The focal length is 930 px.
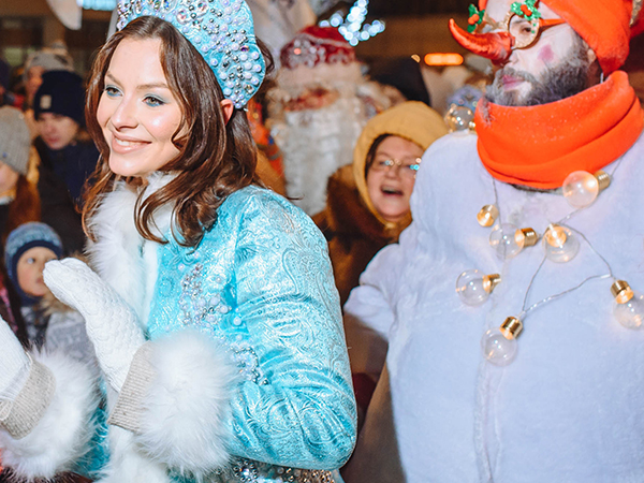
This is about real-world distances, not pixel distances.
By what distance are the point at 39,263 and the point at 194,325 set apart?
7.52ft

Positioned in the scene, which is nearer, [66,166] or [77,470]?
[77,470]

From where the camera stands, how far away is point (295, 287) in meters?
1.64

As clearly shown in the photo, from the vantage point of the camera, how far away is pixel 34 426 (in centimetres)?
169

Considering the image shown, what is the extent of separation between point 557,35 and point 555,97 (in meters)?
0.14

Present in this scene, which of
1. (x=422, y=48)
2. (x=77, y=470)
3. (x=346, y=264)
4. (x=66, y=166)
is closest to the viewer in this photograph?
(x=77, y=470)

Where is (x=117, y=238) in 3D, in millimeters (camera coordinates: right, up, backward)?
(-440, 6, -1966)

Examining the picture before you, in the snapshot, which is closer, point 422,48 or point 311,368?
point 311,368

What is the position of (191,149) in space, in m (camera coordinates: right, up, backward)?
(-0.25, 0.18, -1.80)

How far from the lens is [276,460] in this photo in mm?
1574

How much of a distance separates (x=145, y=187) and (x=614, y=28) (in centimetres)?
119

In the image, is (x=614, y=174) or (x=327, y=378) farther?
(x=614, y=174)

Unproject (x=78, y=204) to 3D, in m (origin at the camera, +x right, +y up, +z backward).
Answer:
(-0.90, 0.14, -3.37)

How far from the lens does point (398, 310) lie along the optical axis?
2573mm

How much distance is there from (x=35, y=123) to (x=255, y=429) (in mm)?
4469

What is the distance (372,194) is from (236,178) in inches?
86.1

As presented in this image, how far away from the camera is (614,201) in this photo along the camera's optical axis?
224 cm

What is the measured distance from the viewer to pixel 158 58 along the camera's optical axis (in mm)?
1760

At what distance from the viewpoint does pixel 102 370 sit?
1.66 m

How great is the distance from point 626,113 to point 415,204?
2.03ft

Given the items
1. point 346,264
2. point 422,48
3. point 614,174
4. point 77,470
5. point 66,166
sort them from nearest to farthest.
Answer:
1. point 77,470
2. point 614,174
3. point 346,264
4. point 66,166
5. point 422,48

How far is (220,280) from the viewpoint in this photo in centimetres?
173

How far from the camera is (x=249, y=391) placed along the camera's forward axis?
5.17 ft
